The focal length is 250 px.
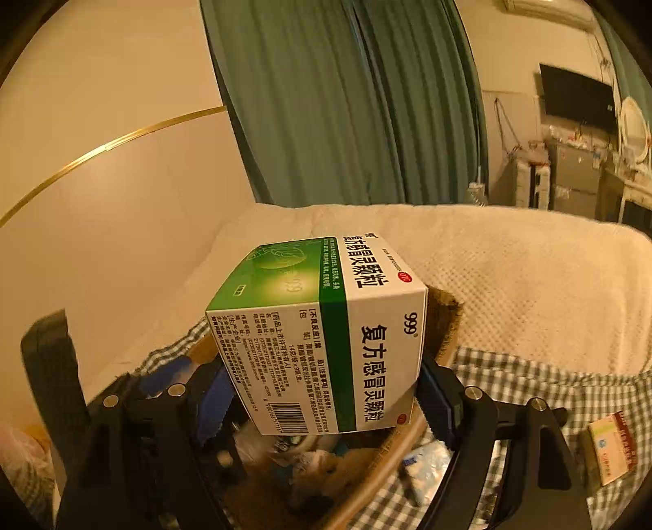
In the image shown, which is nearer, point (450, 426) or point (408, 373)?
point (450, 426)

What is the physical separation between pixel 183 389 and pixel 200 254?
2.839ft

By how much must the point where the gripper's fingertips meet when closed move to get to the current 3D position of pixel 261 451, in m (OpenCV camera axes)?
(-0.069, 0.152, 0.083)

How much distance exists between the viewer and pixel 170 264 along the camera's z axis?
2.423 ft

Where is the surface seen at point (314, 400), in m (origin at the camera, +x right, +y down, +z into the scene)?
(-0.004, 0.050, 0.091)

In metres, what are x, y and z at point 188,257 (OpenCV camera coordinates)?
(-0.480, -0.056, 0.795)

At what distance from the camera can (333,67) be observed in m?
1.263

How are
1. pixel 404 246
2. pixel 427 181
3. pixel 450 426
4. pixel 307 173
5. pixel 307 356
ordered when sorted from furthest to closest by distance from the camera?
pixel 427 181
pixel 307 173
pixel 404 246
pixel 307 356
pixel 450 426

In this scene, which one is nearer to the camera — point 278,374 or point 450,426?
point 450,426

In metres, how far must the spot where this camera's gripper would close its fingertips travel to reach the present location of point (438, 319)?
0.157

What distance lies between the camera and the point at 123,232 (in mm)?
586

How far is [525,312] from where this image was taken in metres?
0.284

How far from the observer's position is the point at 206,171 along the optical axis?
2.588ft

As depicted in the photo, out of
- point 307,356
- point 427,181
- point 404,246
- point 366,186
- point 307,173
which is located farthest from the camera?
point 427,181

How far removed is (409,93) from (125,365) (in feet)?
8.097

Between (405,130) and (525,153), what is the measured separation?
1059 millimetres

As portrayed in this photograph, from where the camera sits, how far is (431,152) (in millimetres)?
1876

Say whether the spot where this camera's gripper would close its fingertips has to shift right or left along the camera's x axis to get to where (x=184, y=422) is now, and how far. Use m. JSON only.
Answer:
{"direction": "left", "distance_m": 0.043}

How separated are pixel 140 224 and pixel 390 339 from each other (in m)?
0.837

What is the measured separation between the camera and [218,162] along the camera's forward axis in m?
0.815

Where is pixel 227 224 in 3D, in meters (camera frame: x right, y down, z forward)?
(-0.367, -0.185, 0.886)

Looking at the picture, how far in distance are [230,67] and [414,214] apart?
3.197 feet

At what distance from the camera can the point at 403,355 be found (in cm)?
8.3

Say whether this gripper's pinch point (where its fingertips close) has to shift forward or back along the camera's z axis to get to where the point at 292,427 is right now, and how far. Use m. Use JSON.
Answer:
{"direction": "back", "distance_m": 0.031}

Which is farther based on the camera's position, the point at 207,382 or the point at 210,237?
the point at 210,237

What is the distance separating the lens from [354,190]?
1.654m

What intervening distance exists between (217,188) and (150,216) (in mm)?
278
